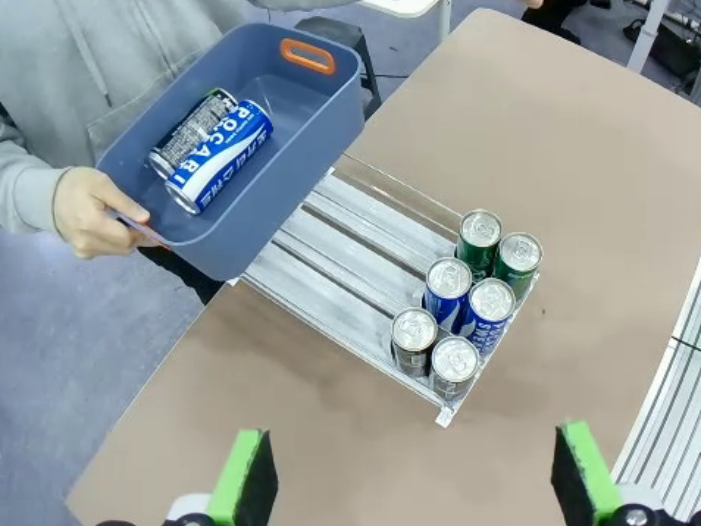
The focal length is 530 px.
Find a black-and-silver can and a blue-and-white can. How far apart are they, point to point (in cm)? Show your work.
Black-and-silver can: pixel (415, 332), depth ≈ 58.2 cm
Blue-and-white can: pixel (490, 312), depth ≈ 57.5 cm
Offset across the image ≈ 8.5 cm
Depth offset = 58.2 - 57.5 = 0.7 cm
Distance = sqrt(offset across the image^2 + depth offset^2) = sqrt(8.5^2 + 0.7^2) = 8.5 cm
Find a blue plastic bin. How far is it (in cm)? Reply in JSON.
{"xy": [300, 75], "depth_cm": 61.9}
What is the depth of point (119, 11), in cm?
48.0
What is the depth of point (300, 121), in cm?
61.1
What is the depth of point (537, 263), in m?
0.605
